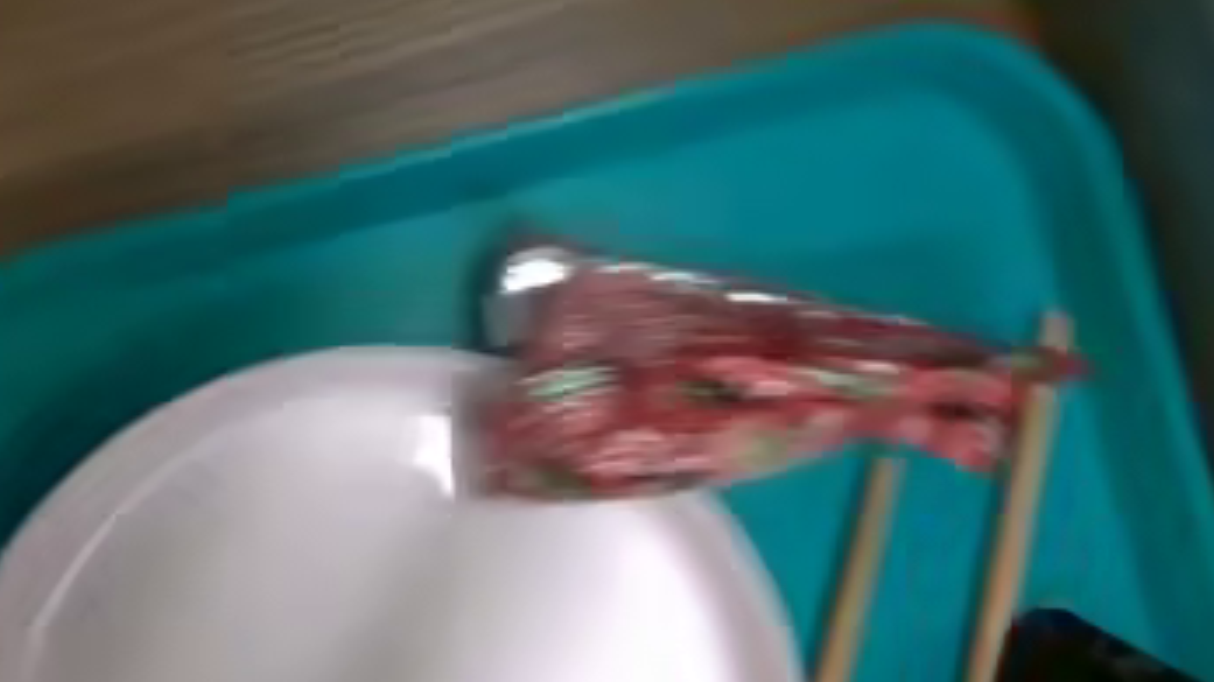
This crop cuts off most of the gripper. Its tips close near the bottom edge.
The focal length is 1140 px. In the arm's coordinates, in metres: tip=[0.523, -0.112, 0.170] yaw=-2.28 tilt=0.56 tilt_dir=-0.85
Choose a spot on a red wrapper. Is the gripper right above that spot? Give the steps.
Red wrapper: pixel (732, 379)
Going straight down, the gripper lands at: (388, 470)
Offset right in the picture ~ 0.069 m
Offset up in the picture ~ 0.021 m
Picture right, in the arm's axes = (cos(yaw), sin(yaw)) = (cos(-2.28), sin(-2.28)) = (-0.651, -0.759)
Picture up, in the arm's axes = (-sin(yaw), cos(yaw)) = (0.759, -0.651)
Move = offset right * picture right + offset up * picture up = 0.069 * (-0.651, -0.759) + 0.021 * (0.759, -0.651) = (-0.029, -0.066) m
Target = tip + move = (0.523, -0.112) + (-0.029, -0.066) = (0.494, -0.178) m
Distance to move = sqrt((-0.029)**2 + (-0.066)**2) = 0.072 m
Lined up (within 0.02 m)? 0.072 >= 0.02, so no
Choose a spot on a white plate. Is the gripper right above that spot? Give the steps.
White plate: pixel (348, 634)
Going straight down, the gripper lands at: (388, 470)
Offset right in the picture ~ -0.008 m
Offset up in the picture ~ -0.038 m
Picture right, in the arm's axes = (cos(yaw), sin(yaw)) = (cos(-2.28), sin(-2.28)) = (-0.651, -0.759)
Picture up, in the arm's axes = (-sin(yaw), cos(yaw)) = (0.759, -0.651)
Move = offset right * picture right + offset up * picture up = -0.008 * (-0.651, -0.759) + (-0.038) * (0.759, -0.651) = (-0.024, 0.031) m
Target = tip + move = (0.523, -0.112) + (-0.024, 0.031) = (0.499, -0.081) m
Distance to move = sqrt((-0.024)**2 + 0.031**2) = 0.039 m
Lined up (within 0.02 m)? 0.039 >= 0.02, so no
